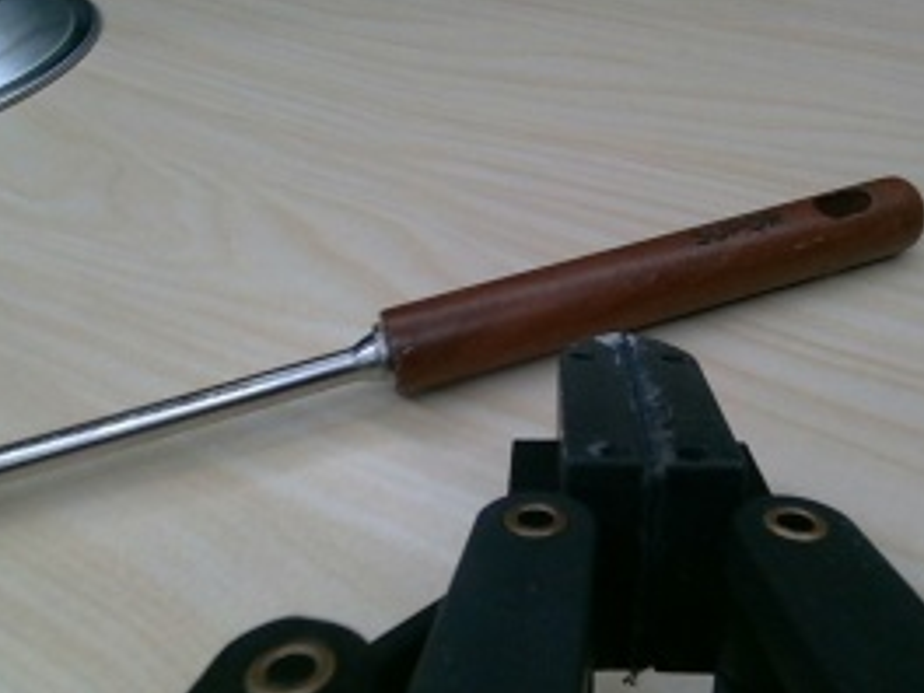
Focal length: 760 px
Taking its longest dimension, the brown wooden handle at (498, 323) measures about 0.12 metres.
